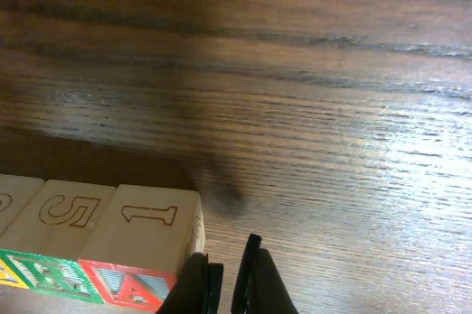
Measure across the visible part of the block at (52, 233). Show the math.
True span ≈ 4.0 cm
Opposite edges: (46, 293), (59, 180)
Span in pixels = √((59 - 46)² + (293 - 180)²) = 114 px
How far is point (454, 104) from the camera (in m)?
0.06
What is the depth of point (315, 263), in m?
0.12
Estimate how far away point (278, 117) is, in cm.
7.5
